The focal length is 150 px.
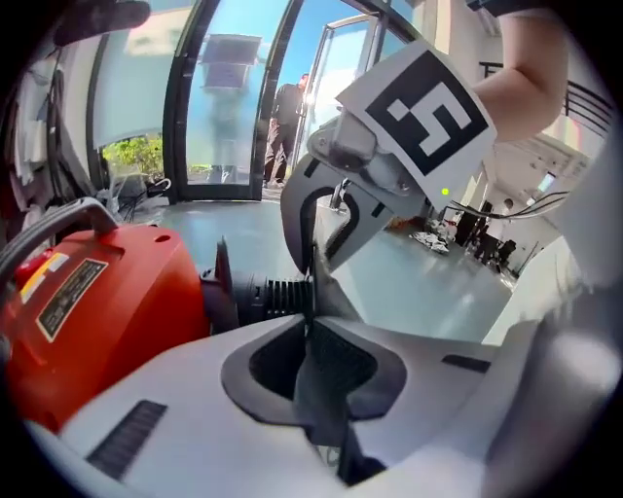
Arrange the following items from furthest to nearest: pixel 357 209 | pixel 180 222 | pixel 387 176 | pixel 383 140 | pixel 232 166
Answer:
1. pixel 232 166
2. pixel 180 222
3. pixel 357 209
4. pixel 387 176
5. pixel 383 140

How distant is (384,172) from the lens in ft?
0.32

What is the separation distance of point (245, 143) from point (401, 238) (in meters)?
2.00

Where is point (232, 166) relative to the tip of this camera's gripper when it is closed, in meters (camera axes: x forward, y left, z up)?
(1.163, 0.780, 0.864)

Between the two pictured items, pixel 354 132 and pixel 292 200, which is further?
pixel 292 200

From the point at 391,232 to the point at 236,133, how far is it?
2.02 metres

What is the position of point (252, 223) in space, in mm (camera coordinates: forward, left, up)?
(1165, 467, 199)

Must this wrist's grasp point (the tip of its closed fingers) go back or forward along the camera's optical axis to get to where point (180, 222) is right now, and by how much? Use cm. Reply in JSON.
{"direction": "forward", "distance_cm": 84.2}

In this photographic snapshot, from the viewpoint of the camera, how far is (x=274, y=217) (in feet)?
4.33

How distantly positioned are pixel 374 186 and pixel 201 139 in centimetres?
168.9

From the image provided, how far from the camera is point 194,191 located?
1236mm

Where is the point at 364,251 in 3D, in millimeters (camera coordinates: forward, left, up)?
(1182, -465, -36)

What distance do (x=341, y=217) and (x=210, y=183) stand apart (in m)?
1.44

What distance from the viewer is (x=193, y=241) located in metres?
0.82

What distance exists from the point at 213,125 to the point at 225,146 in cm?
22.9

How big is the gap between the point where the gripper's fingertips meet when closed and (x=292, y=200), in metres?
0.10

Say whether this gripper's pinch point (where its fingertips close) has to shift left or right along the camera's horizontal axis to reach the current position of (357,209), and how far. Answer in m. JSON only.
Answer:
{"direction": "right", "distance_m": 0.037}

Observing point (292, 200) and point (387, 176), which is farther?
point (292, 200)

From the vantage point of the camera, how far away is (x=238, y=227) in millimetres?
1080

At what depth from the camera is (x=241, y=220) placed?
1.17 metres

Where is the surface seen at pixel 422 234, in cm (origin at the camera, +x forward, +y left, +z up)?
(181.0, -164.9, 17.7)

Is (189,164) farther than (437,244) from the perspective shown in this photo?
No

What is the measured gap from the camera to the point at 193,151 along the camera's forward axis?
3.391 ft

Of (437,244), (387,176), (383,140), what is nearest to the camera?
(383,140)

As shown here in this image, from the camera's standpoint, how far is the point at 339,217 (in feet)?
5.20

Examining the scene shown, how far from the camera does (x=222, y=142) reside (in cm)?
109.9

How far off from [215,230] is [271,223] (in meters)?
0.45
